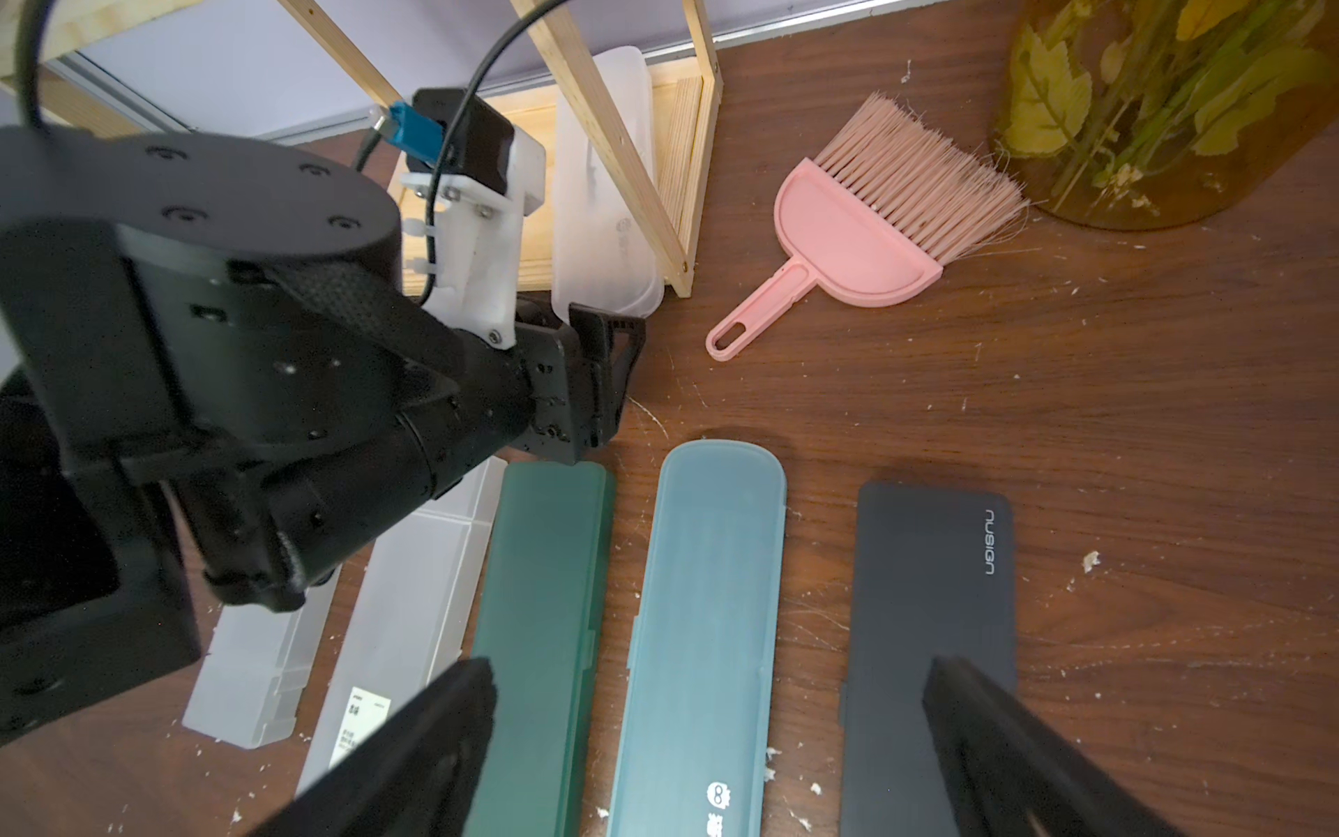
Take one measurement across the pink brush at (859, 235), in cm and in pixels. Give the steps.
Actual span ≈ 19.3 cm
Opposite edges: (730, 358), (953, 146)
Apparent span = √((953 − 730)² + (358 − 146)²) = 308 px
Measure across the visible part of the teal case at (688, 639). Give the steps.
Actual span ≈ 7.7 cm
Opposite edges: (633, 635), (774, 647)
Apparent span = √((774 − 633)² + (647 − 635)²) = 142 px
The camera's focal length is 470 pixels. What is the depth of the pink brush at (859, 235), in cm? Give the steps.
Distance = focal length × actual span ÷ apparent span = 470 × 19.3 ÷ 308 = 29.5 cm
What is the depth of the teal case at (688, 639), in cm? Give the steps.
Distance = focal length × actual span ÷ apparent span = 470 × 7.7 ÷ 142 = 25.5 cm
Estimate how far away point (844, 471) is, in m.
0.27
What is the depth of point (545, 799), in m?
0.24
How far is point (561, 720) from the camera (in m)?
0.25
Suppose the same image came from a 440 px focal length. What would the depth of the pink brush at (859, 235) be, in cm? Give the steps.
Distance = focal length × actual span ÷ apparent span = 440 × 19.3 ÷ 308 = 27.6 cm
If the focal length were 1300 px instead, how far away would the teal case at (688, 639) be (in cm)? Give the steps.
Distance = focal length × actual span ÷ apparent span = 1300 × 7.7 ÷ 142 = 70.5 cm
